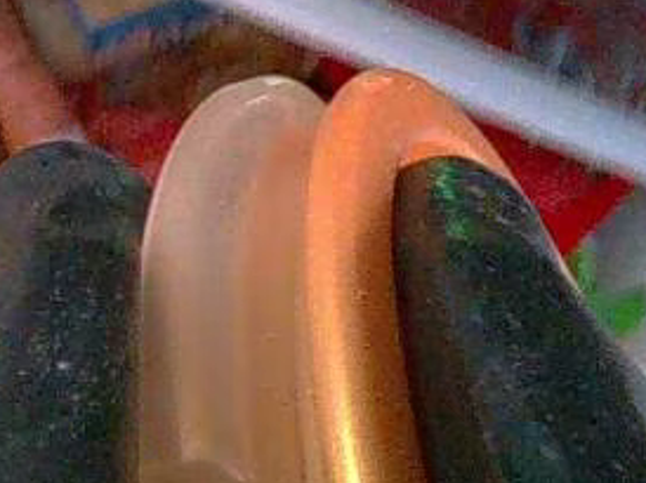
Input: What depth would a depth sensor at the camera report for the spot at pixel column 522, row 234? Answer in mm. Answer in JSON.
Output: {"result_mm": 79}
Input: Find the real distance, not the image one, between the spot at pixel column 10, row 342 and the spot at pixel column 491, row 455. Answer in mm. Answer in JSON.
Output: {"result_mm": 32}
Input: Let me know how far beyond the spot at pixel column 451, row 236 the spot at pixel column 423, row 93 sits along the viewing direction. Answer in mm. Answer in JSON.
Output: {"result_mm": 39}
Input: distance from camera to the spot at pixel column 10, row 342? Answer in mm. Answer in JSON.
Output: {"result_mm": 63}
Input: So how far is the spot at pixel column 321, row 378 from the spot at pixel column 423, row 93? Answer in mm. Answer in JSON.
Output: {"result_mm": 52}
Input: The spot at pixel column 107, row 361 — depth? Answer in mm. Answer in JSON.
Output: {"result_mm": 63}
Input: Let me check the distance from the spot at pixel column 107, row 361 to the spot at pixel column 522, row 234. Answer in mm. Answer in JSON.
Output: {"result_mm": 35}
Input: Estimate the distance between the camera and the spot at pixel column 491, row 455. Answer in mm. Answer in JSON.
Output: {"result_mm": 62}
